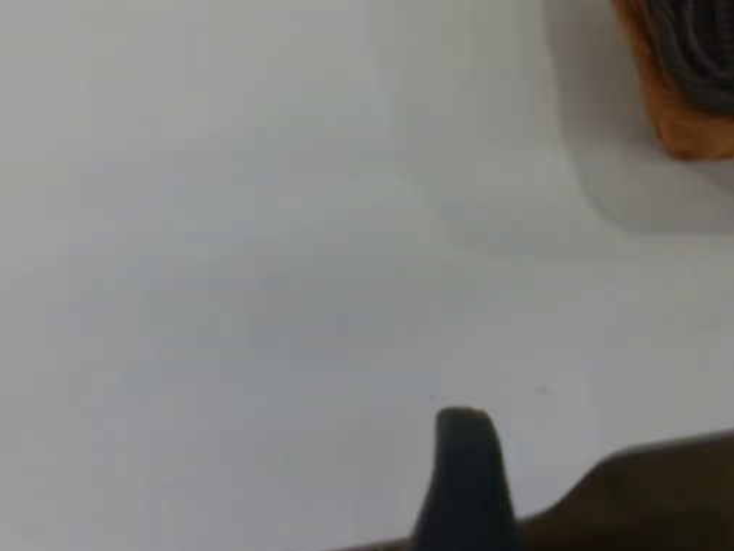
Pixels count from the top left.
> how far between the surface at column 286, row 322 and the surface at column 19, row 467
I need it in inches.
Around 6.3 inches.
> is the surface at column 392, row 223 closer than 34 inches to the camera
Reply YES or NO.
YES.
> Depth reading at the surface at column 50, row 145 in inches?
Around 22.0 inches.
